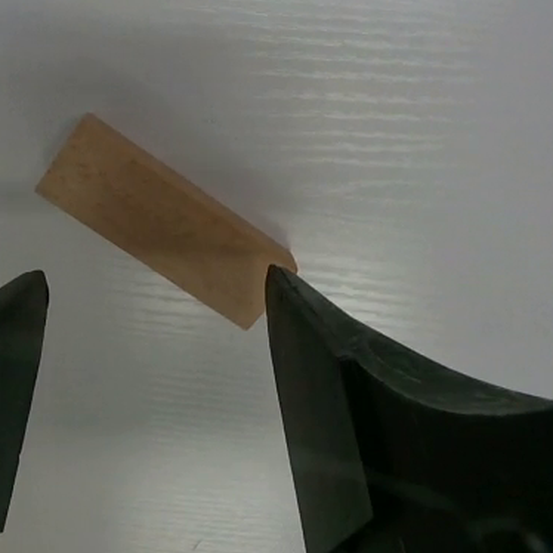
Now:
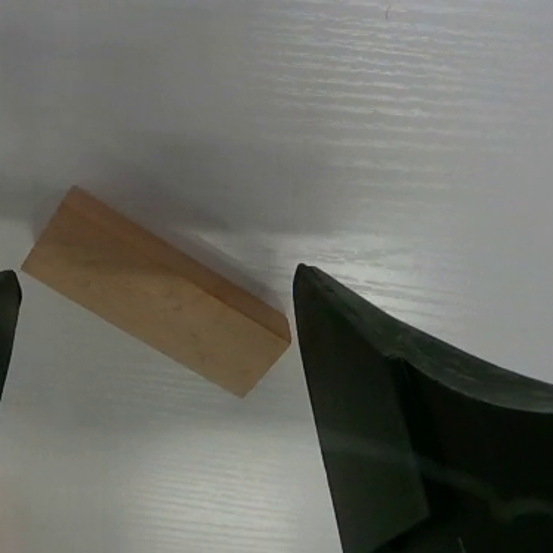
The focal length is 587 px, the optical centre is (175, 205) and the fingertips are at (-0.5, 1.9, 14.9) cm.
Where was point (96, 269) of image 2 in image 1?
[110, 192]
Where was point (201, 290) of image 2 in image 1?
[212, 218]
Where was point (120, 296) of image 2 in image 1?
[132, 220]
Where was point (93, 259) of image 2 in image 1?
[108, 181]
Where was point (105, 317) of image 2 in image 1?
[113, 246]
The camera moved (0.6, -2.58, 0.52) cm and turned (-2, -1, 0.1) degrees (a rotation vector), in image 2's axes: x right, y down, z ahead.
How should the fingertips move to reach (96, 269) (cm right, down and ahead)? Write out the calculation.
Match in image 1: (110, 192)
Lens distortion: small
With the camera's turn undone = (110, 192) rotated by (2, 1, -0.1) degrees = (120, 172)
Parallax in y = 172 − 269 = -97 px
Pixels from centre = 172 − 205 = -33 px
Depth = (focal length × move down − pixels from centre × move ahead) ÷ parallax = (587 × (-2.58) − (-33) × 0.52) ÷ (-97) = (-1514.46 − (-17.16)) ÷ (-97) = -1497.3 ÷ (-97) = 15.4 cm
Right of the camera = (x − centre x) × depth ÷ focal length = (96 − 175) × 15.4 ÷ 587 = -2.1 cm
Down from the camera = (y − centre y) × depth ÷ focal length = (269 − 205) × 15.4 ÷ 587 = 1.7 cm
From the fingertips = (right, down, depth) − fingertips = (-2.1, 1.7, 15.4) − (-0.5, 1.9, 14.9) = (-1.6, -0.2, 0.5) cm
Between the fingers? yes
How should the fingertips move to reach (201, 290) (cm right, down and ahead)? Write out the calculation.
Match in image 1: (212, 218)
Lens distortion: small
With the camera's turn undone = (212, 218) rotated by (2, 1, -0.1) degrees = (222, 197)
Parallax in y = 197 − 290 = -93 px
Pixels from centre = 197 − 205 = -8 px
Depth = (focal length × move down − pixels from centre × move ahead) ÷ parallax = (587 × (-2.58) − (-8) × 0.52) ÷ (-93) = (-1514.46 − (-4.16)) ÷ (-93) = -1510.3 ÷ (-93) = 16.2 cm
Right of the camera = (x − centre x) × depth ÷ focal length = (201 − 175) × 16.2 ÷ 587 = 0.7 cm
Down from the camera = (y − centre y) × depth ÷ focal length = (290 − 205) × 16.2 ÷ 587 = 2.3 cm
From the fingertips = (right, down, depth) − fingertips = (0.7, 2.3, 16.2) − (-0.5, 1.9, 14.9) = (1.2, 0.4, 1.3) cm
Between the fingers? maybe
